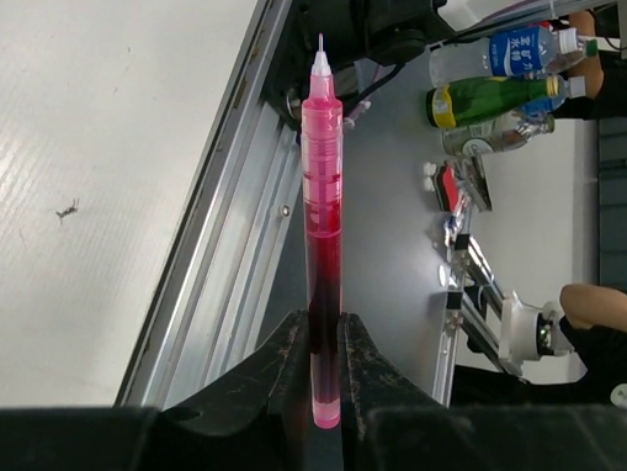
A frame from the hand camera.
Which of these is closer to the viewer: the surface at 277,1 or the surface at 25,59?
the surface at 25,59
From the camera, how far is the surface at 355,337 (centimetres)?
11.4 cm
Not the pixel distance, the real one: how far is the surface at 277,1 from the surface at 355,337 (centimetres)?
41.2 cm
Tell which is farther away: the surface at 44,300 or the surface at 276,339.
the surface at 44,300
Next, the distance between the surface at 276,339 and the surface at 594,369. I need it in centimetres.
97.9 cm
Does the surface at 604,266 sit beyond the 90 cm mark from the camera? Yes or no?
yes
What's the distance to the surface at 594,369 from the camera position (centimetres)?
88.5 cm
